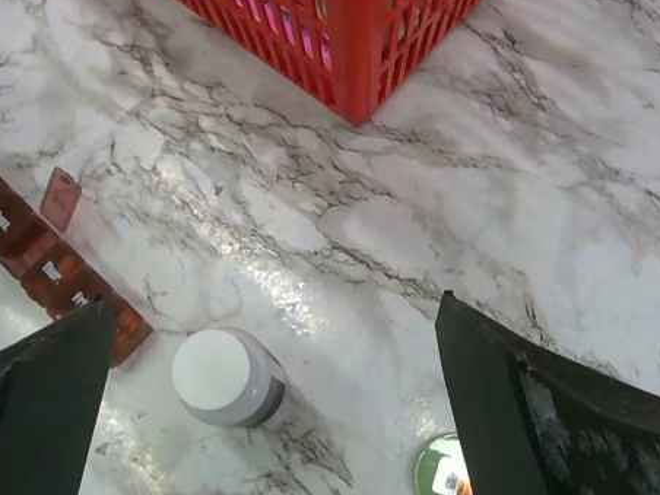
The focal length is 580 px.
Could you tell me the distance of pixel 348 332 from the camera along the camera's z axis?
0.361 meters

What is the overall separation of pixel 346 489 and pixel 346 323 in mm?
97

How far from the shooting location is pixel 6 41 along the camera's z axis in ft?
1.487

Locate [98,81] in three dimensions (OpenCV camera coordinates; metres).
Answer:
(-0.181, -0.130, 0.434)

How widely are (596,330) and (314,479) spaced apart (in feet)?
0.624

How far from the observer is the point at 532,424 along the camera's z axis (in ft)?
0.307

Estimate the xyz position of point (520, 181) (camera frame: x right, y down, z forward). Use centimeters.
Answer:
(12.6, -4.4, 38.7)

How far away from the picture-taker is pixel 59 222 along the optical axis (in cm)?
36.9

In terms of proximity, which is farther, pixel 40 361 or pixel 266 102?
pixel 266 102

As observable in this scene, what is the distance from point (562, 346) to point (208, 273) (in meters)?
0.226

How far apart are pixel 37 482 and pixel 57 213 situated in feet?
0.984

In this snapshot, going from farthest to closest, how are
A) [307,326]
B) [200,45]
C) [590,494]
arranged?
[200,45] > [307,326] > [590,494]

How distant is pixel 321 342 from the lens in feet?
1.181

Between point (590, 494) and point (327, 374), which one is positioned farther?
point (327, 374)

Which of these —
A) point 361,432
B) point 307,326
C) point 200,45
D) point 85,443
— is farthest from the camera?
point 200,45

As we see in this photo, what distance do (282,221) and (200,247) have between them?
58 millimetres

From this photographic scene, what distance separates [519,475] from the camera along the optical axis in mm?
99

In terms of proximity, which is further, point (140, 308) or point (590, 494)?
point (140, 308)

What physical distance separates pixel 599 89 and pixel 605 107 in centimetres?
1.4

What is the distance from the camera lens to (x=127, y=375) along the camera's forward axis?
0.360 metres

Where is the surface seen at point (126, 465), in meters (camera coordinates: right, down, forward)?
(-0.124, 0.133, 0.343)

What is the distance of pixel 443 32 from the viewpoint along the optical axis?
1.313 ft

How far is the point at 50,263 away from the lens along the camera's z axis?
1.189ft
